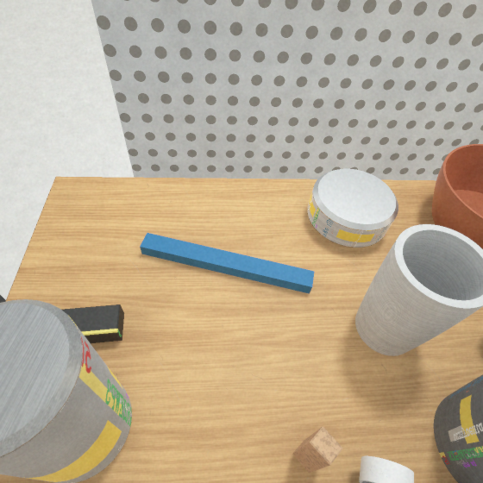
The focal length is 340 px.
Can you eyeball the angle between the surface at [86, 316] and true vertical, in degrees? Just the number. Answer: 90
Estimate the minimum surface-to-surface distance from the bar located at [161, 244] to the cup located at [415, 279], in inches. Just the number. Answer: 1.6
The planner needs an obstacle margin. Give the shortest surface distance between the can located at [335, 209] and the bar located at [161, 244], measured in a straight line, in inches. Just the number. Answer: 1.9
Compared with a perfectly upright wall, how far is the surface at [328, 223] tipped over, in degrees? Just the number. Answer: 1
